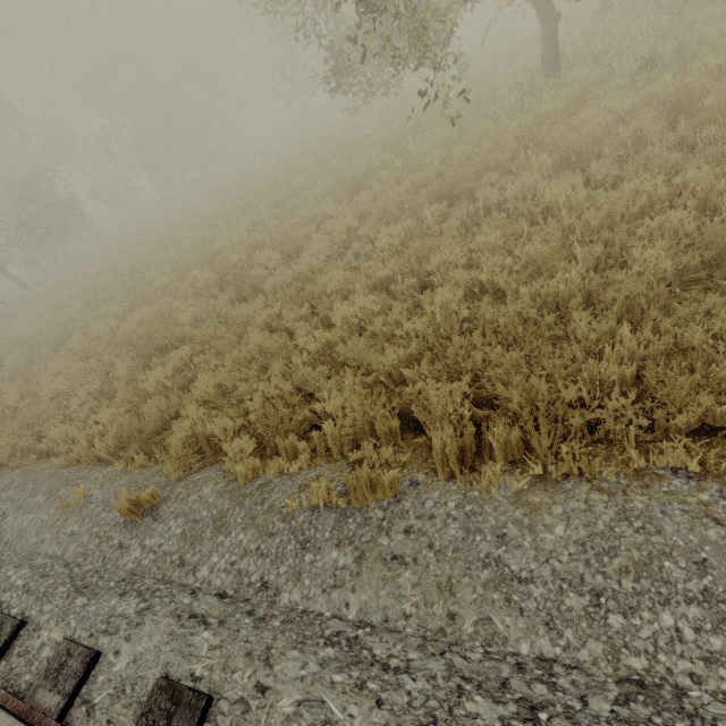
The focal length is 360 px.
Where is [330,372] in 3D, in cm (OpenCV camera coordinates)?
(-47, 14, 533)

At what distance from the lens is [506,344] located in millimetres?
4195

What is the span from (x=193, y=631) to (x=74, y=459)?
4829 millimetres

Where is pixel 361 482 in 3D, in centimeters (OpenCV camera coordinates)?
(-1, 94, 285)

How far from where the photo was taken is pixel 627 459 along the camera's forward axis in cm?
255

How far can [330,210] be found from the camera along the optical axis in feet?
31.8

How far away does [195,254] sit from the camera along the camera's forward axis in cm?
1245

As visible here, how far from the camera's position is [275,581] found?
2.82 metres

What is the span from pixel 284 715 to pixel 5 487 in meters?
6.56

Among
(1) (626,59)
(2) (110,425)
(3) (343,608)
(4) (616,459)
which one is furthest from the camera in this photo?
(1) (626,59)

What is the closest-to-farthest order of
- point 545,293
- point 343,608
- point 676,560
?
point 676,560 → point 343,608 → point 545,293

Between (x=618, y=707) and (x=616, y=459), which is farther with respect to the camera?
(x=616, y=459)

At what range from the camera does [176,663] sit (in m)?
2.54

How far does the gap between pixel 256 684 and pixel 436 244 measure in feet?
19.4

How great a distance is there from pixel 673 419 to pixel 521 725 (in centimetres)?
245

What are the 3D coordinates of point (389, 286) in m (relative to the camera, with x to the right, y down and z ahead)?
(0.46, -1.33, 6.31)

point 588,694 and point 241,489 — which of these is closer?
point 588,694

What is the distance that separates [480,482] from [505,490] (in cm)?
18

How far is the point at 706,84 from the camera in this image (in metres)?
5.89

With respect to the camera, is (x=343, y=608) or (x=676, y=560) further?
(x=343, y=608)

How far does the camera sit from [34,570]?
395 cm

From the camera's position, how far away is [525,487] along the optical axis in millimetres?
2670

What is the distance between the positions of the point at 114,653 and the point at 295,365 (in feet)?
11.2
